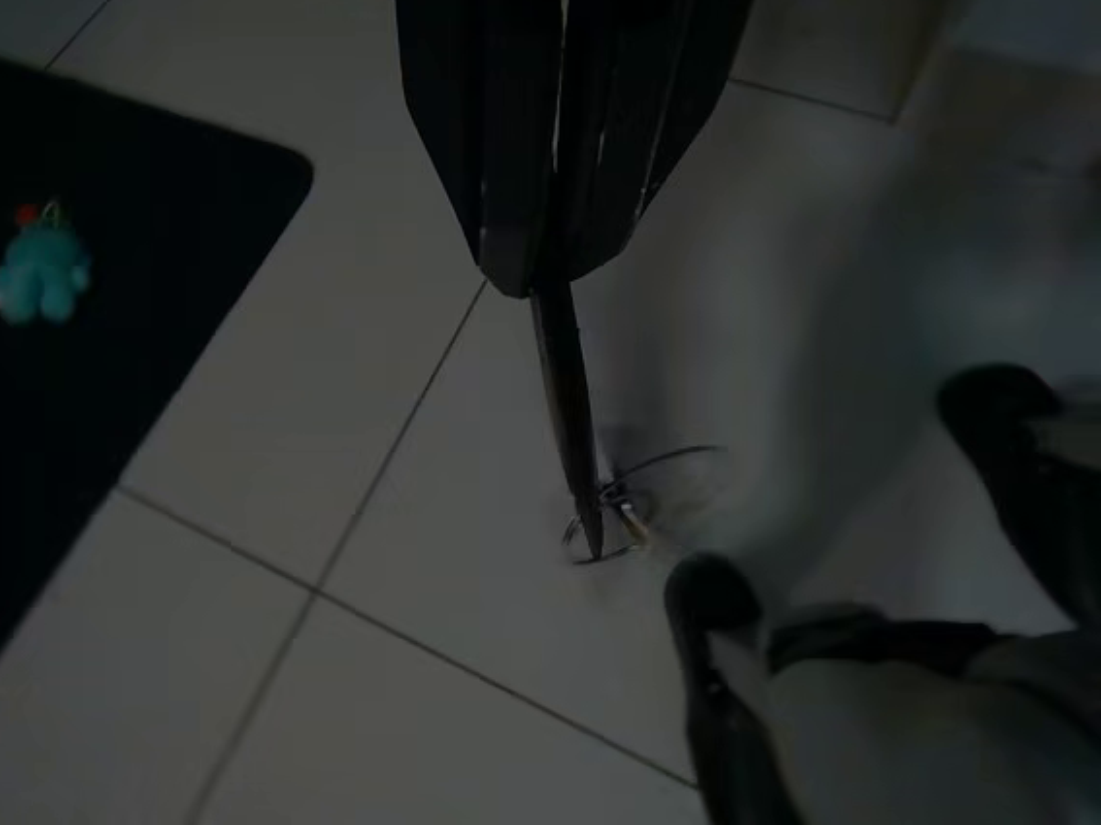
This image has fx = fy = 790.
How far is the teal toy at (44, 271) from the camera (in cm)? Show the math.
True size ≈ 11.3 cm
Edges: (13, 325), (70, 228)
Size in the image = √((70 - 13)² + (325 - 228)²) = 113 px
Depth = focal length × true size / size in the image = 790 × 11.3 / 113 = 79.0 cm
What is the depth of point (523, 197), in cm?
8.0
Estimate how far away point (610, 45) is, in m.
0.07
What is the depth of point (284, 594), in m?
0.65
